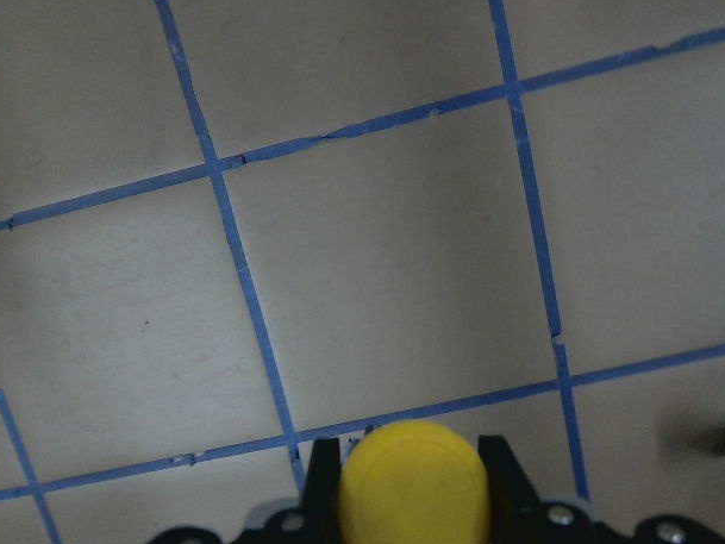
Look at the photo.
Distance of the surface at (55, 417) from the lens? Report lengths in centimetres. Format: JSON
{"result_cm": 49.8}
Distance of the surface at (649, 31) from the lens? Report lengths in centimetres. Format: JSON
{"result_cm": 40.1}
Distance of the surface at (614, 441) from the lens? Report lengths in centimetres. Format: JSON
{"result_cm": 47.3}
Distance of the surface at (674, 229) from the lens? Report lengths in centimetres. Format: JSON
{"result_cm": 43.1}
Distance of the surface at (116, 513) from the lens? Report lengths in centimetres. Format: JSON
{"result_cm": 51.6}
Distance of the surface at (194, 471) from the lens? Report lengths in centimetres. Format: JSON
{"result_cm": 50.2}
